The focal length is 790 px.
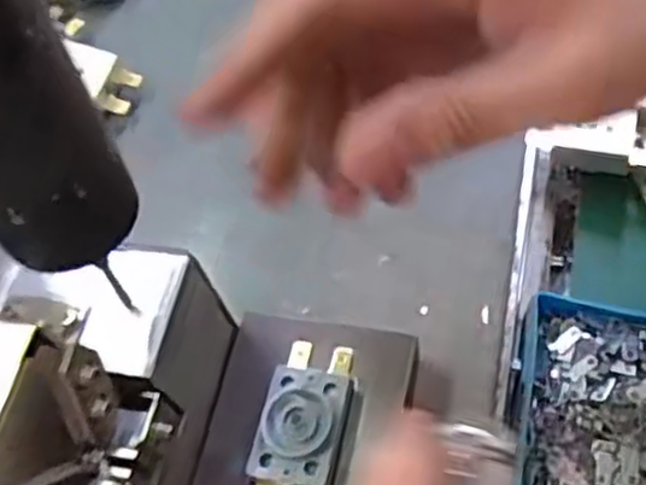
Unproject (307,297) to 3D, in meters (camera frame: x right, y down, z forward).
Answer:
(-0.005, 0.022, 0.331)

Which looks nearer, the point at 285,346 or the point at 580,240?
the point at 285,346

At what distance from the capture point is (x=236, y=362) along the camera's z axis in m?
0.304

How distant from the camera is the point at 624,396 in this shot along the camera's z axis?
12.17 inches

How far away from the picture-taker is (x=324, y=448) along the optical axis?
272 mm

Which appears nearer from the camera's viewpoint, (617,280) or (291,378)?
(291,378)

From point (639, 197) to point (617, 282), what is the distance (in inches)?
1.70

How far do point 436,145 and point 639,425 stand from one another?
0.575 feet

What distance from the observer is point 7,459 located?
21.8 centimetres

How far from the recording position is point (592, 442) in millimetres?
308

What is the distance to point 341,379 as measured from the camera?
0.928 feet

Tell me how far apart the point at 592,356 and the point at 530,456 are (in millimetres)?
47

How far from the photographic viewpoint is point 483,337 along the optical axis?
31.4 cm

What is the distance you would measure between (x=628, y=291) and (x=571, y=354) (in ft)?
0.256

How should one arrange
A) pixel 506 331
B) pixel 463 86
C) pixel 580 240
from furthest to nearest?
pixel 580 240 → pixel 506 331 → pixel 463 86

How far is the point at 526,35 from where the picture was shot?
7.13 inches

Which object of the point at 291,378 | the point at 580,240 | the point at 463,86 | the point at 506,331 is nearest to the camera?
the point at 463,86

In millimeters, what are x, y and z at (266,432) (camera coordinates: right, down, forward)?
(-17, 62, 276)

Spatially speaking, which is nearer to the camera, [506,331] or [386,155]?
[386,155]

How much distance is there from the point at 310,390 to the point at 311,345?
0.073ft

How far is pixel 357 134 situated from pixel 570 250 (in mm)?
220

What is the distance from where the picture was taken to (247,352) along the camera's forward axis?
30.5 centimetres

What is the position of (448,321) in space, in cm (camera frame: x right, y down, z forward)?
(5.1, 3.2, 32.0)
